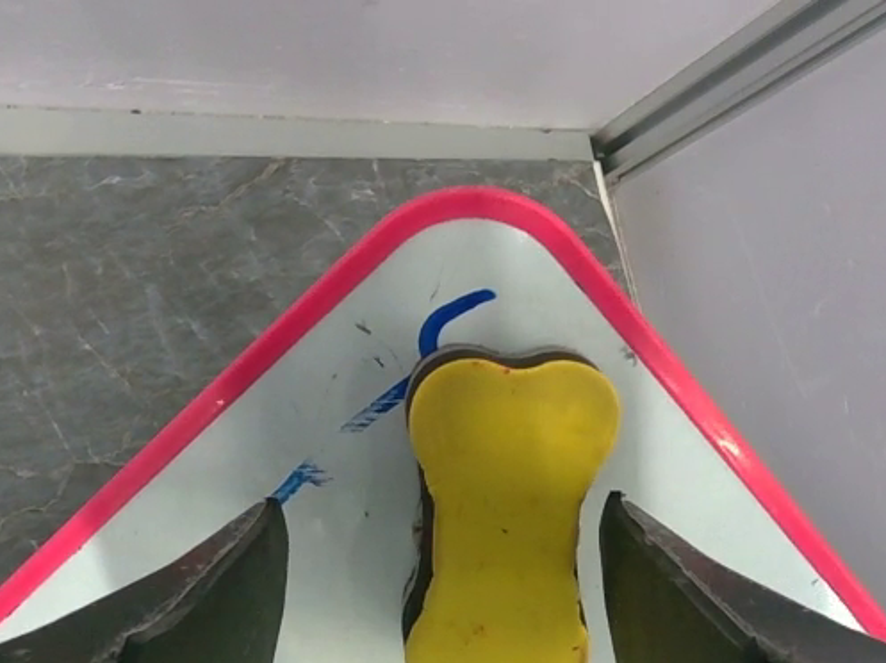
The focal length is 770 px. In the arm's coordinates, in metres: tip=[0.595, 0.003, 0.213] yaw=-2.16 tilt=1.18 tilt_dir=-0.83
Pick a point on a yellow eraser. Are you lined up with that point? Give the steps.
Yellow eraser: at (503, 517)
Going straight down, the gripper lands at: (444, 517)
Gap right in the picture ≈ 0.005 m
Gap up in the picture ≈ -0.002 m
Picture right, in the arm's axes = (cos(yaw), sin(yaw)) = (cos(-2.16), sin(-2.16)) = (-0.556, -0.831)
Picture up, in the arm's axes = (-sin(yaw), cos(yaw)) = (0.831, -0.556)
Move = gap right × picture right + gap up × picture up = 0.005 × (-0.556, -0.831) + (-0.002) × (0.831, -0.556) = (-0.004, -0.003) m
New position = tip + move = (0.595, 0.003) + (-0.004, -0.003) = (0.591, 0.000) m
Distance to move = √((-0.004)² + (-0.003)²) = 0.005 m
Lined up (within 0.02 m)? 0.005 < 0.02, so yes
